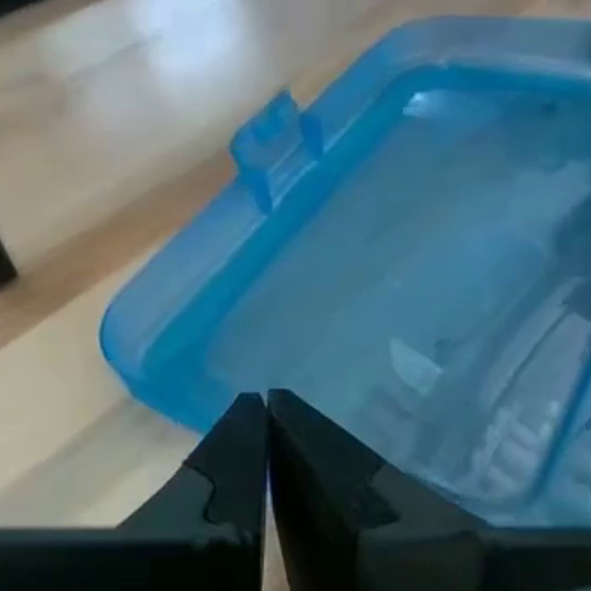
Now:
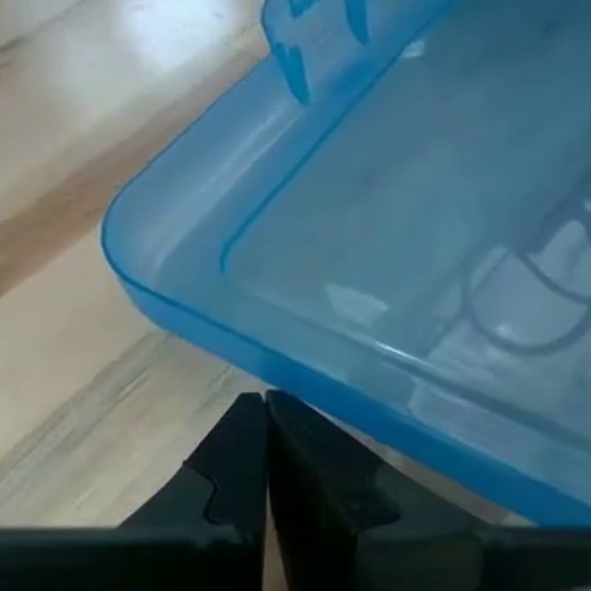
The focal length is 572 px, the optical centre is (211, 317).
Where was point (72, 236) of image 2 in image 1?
[142, 249]
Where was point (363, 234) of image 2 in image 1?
[383, 269]
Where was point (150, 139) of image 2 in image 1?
[207, 172]
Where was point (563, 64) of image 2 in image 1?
[551, 144]
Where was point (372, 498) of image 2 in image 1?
on the gripper
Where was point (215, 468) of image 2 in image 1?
on the gripper
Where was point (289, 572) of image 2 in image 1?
on the gripper
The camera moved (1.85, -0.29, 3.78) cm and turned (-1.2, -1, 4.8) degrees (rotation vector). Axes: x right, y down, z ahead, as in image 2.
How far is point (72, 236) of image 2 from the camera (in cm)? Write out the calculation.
Match in image 1: (142, 249)
Lens distortion: small
Corrected for the turn = (142, 249) rotated by (1.2, 1, -4.8) degrees = (146, 243)
Shift in x = 146 − 72 = 74 px
Pixels from centre = 146 − 211 = -65 px
Depth = (focal length × move right − pixels from centre × move ahead) / shift = (572 × 1.85 − (-65) × 3.78) / 74 = (1058.2 − (-245.7)) / 74 = 1303.9 / 74 = 17.6 cm
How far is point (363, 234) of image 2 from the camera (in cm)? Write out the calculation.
Match in image 1: (383, 269)
Lens distortion: small
Corrected for the turn = (383, 269) rotated by (1.2, 1, -4.8) degrees = (389, 242)
Shift in x = 389 − 363 = 26 px
Pixels from centre = 389 − 211 = 178 px
Depth = (focal length × move right − pixels from centre × move ahead) / shift = (572 × 1.85 − 178 × 3.78) / 26 = (1058.2 − 672.84) / 26 = 385.36 / 26 = 14.8 cm
